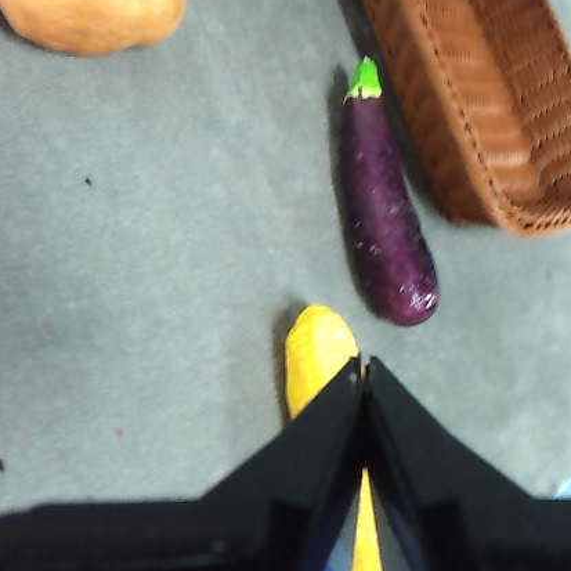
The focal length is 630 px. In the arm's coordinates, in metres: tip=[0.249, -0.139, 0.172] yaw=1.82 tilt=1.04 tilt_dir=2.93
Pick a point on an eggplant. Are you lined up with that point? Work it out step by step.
Eggplant: pixel (387, 244)
Spot straight below the gripper: (116, 487)
Gap right in the picture ≈ 0.114 m
Gap up in the picture ≈ 0.135 m
Picture right, in the arm's axes = (cos(yaw), sin(yaw)) = (cos(1.82), sin(1.82)) = (-0.247, 0.969)
Picture up, in the arm's axes = (-sin(yaw), cos(yaw)) = (-0.969, -0.247)
Move = gap right × picture right + gap up × picture up = 0.114 × (-0.247, 0.969) + 0.135 × (-0.969, -0.247) = (-0.159, 0.077) m
New position = tip + move = (0.249, -0.139) + (-0.159, 0.077) = (0.090, -0.062) m
Length of the move = √((-0.159)² + 0.077²) = 0.177 m
Lined up (within 0.02 m)? 0.177 ≥ 0.02, so no
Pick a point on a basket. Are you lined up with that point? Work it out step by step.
Basket: pixel (513, 147)
Spot straight below the gripper: (116, 487)
Gap right in the picture ≈ 0.262 m
Gap up in the picture ≈ 0.289 m
Picture right, in the arm's axes = (cos(yaw), sin(yaw)) = (cos(1.82), sin(1.82)) = (-0.247, 0.969)
Picture up, in the arm's axes = (-sin(yaw), cos(yaw)) = (-0.969, -0.247)
Move = gap right × picture right + gap up × picture up = 0.262 × (-0.247, 0.969) + 0.289 × (-0.969, -0.247) = (-0.345, 0.182) m
New position = tip + move = (0.249, -0.139) + (-0.345, 0.182) = (-0.096, 0.043) m
Length of the move = √((-0.345)² + 0.182²) = 0.390 m
Lined up (within 0.02 m)? 0.390 ≥ 0.02, so no
